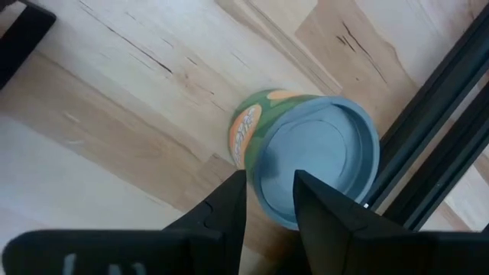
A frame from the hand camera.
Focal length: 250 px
Projected onto the approach axis, the distance from the fingertips to the black bar at pixel <435, 114> comes to 9.6 cm.
In the gripper's frame, the black bar at pixel <435, 114> sits relative to its pointing line, up or down, at 0.5 cm up.
Relative to my fingers, the black bar at pixel <435, 114> is on my right.
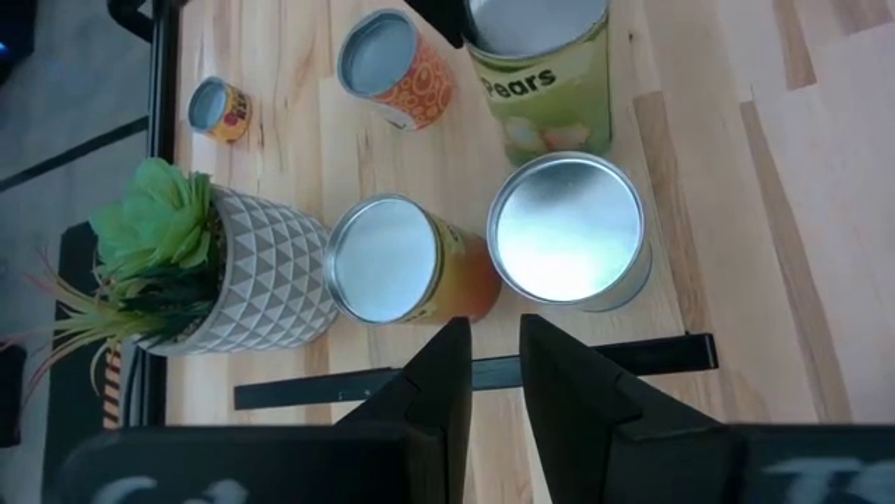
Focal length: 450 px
Projected onto the approach axis, the distance from the fingertips to the green-bean can at pixel <399, 262> comes to 12.0 cm.
Relative to my fingers, the green-bean can at pixel <399, 262> is on my left.
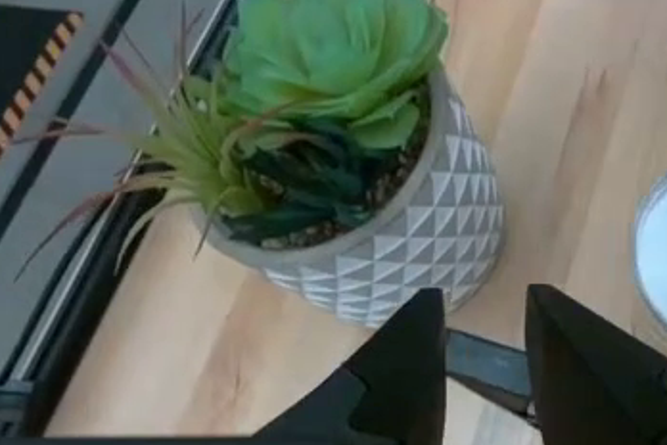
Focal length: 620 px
Projected onto the approach axis, the distance from the fingertips to the white pot at pixel <326, 163> comes to 12.5 cm.
Relative to my fingers, the white pot at pixel <326, 163> is on my left.
